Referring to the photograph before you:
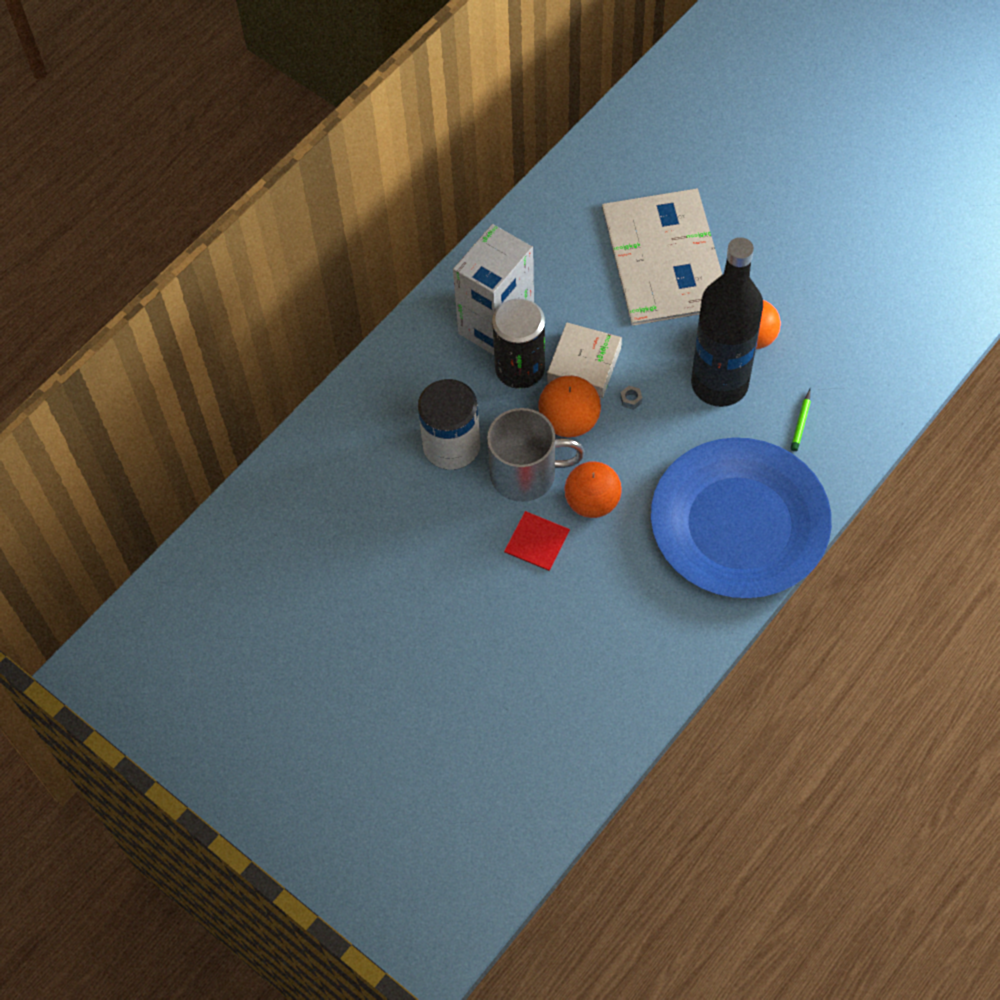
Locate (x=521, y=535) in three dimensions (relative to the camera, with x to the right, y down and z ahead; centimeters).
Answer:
(2.7, 4.5, 228.6)

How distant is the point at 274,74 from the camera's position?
143.57 inches

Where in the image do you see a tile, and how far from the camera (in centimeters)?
(537, 540), 228.3 centimeters

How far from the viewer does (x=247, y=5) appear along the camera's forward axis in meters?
3.533

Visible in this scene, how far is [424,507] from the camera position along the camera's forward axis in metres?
2.314

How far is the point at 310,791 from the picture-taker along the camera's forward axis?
2.144 meters

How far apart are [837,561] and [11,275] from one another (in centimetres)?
162.2

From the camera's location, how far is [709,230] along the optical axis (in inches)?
97.94

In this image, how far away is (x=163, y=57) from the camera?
12.056ft

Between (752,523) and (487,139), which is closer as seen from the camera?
(752,523)

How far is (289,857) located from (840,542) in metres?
1.363

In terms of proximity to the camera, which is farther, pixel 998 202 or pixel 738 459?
pixel 998 202

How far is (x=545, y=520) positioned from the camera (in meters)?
2.295

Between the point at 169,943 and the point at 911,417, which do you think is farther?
the point at 169,943

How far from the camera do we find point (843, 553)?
3.125 m

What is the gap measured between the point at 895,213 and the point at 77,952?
1665mm

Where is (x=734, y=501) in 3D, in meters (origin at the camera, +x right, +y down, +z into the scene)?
(0.296, 0.002, 2.301)

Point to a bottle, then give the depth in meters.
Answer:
(728,330), 2.209 meters

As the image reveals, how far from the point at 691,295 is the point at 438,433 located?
427 millimetres
